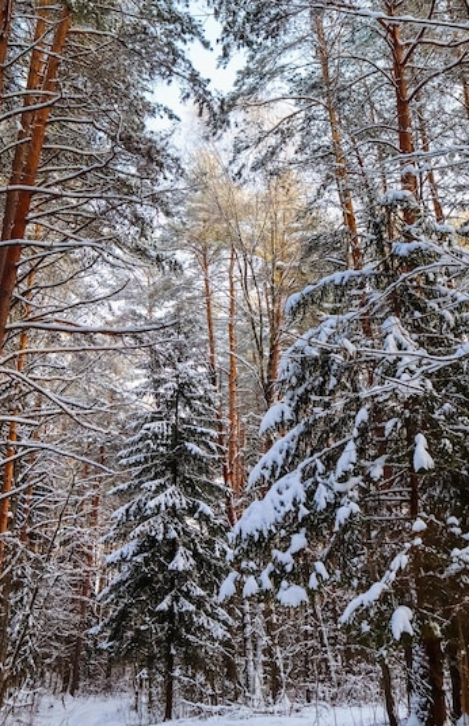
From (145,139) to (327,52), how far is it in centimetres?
376

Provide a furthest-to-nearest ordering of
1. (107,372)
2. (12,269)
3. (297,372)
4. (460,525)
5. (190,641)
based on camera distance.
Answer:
(107,372) > (190,641) > (12,269) > (297,372) > (460,525)

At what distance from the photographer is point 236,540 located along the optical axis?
13.2 ft

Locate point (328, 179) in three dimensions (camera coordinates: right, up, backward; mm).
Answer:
(1249, 2427, -7118)

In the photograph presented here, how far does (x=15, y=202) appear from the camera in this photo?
18.5 feet

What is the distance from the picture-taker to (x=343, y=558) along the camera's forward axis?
388 cm

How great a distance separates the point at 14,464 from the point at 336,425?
23.5ft

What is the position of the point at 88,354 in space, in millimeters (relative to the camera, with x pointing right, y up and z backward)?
(-2526, 144, -9412)

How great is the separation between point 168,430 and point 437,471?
7989mm

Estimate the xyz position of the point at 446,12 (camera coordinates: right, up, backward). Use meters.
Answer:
(2.26, 3.72, -5.66)

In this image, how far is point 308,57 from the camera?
8050mm

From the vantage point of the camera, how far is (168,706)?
31.9ft

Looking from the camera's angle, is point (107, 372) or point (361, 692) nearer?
point (361, 692)

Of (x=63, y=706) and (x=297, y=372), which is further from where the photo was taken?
(x=63, y=706)

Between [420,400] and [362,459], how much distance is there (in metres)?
0.63

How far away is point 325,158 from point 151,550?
7593 mm

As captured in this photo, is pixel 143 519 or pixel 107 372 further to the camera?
pixel 107 372

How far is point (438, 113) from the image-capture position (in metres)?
7.21

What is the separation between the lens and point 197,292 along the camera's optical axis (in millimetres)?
13817

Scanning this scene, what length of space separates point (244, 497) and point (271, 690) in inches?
161

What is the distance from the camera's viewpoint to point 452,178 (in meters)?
7.26

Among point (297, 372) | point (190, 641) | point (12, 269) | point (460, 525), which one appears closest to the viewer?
point (460, 525)

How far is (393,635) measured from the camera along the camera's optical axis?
3071mm
